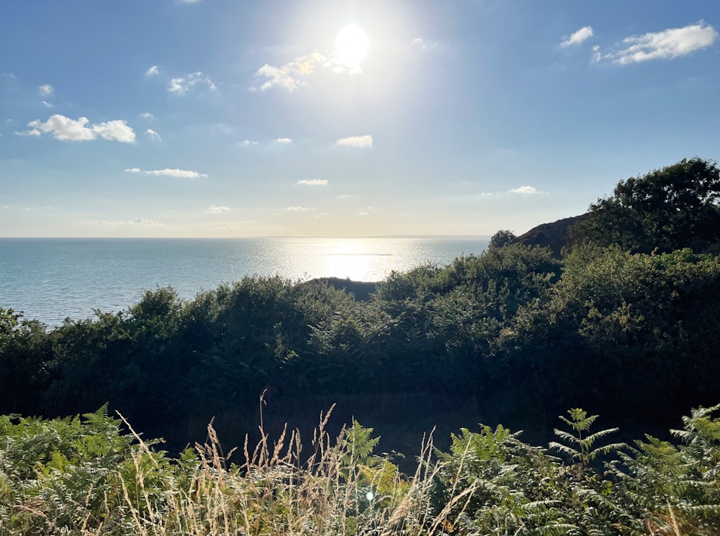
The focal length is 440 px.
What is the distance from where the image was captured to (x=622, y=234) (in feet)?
72.4

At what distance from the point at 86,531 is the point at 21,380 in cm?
1262

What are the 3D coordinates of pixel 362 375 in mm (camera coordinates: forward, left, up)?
(12438, -72, -3084)

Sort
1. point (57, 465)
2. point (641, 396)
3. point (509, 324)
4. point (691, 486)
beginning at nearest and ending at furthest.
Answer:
point (691, 486) < point (57, 465) < point (641, 396) < point (509, 324)

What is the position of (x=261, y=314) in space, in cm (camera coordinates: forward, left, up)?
(1366, 308, -147)

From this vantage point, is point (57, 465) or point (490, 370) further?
point (490, 370)

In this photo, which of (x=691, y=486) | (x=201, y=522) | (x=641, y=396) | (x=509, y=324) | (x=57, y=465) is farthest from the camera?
(x=509, y=324)

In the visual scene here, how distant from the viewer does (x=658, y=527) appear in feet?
10.7

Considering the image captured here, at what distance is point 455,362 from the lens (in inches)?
479

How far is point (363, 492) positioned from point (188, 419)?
9.41 metres

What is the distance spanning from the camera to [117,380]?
1210cm

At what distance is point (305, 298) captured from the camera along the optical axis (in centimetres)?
1459

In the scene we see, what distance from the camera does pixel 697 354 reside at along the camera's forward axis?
1060 centimetres

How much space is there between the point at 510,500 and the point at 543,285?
1285 cm

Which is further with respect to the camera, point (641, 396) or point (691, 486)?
point (641, 396)

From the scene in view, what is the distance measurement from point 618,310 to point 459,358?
14.1 ft

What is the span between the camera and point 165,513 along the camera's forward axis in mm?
3730

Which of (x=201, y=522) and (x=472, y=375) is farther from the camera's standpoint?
(x=472, y=375)

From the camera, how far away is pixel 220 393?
12.1 metres

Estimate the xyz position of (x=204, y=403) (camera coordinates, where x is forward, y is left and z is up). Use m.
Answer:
(11.98, 4.29, -3.74)

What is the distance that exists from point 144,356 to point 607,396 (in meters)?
12.7

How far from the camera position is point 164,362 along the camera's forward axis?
12625 millimetres

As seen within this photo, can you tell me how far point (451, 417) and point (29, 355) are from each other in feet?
40.0
